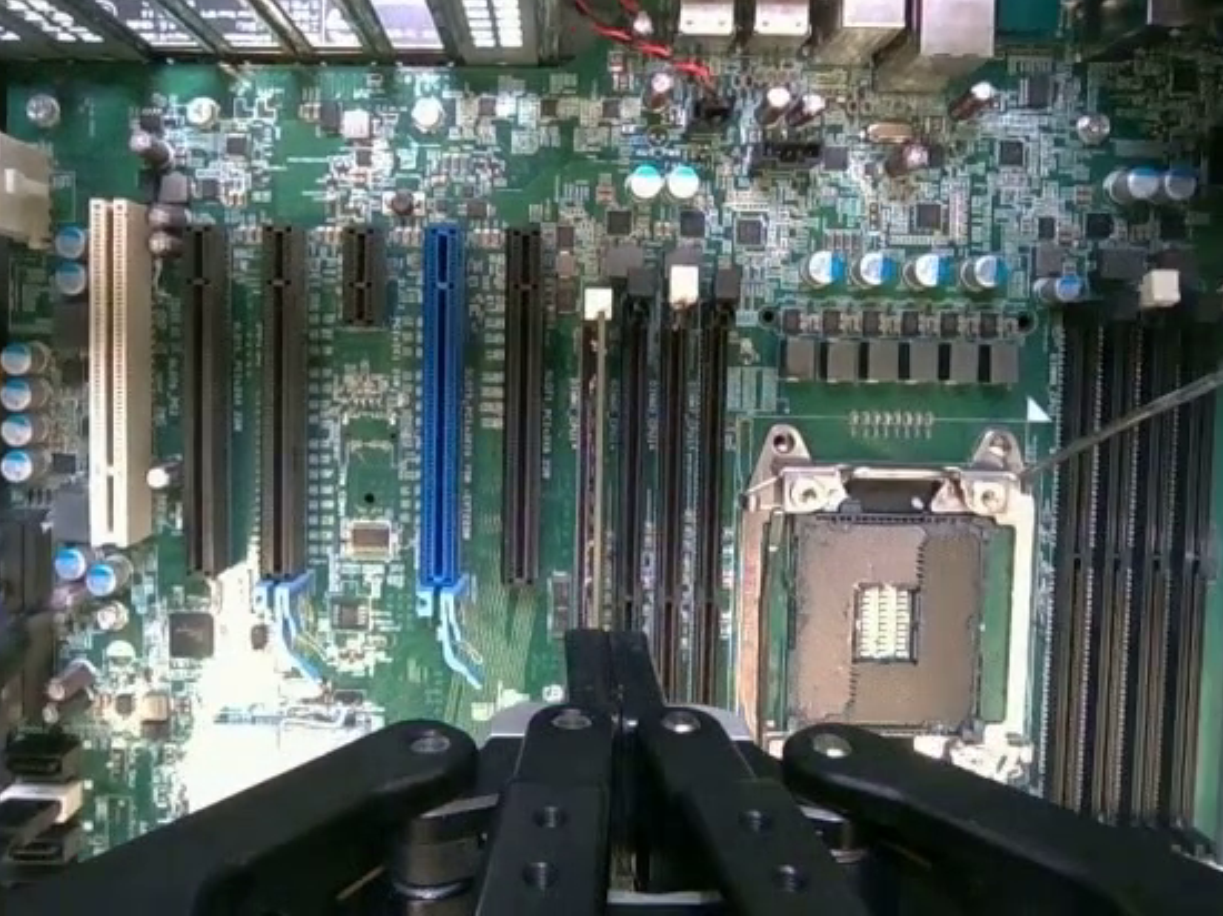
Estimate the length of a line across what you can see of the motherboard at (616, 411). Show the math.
Actual span ≈ 28.2 cm
Endpoints: (8, 441), (1117, 388)
Apparent span = sqrt((1117 - 8)^2 + (441 - 388)^2) = 1110 px
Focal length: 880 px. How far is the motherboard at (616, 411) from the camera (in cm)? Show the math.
Depth = focal length * actual span / apparent span = 880 * 28.2 / 1110 = 22.4 cm
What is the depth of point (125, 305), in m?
0.213
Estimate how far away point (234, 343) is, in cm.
22.7
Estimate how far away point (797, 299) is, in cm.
22.5
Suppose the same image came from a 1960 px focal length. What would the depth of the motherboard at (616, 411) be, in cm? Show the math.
Depth = focal length * actual span / apparent span = 1960 * 28.2 / 1110 = 49.8 cm
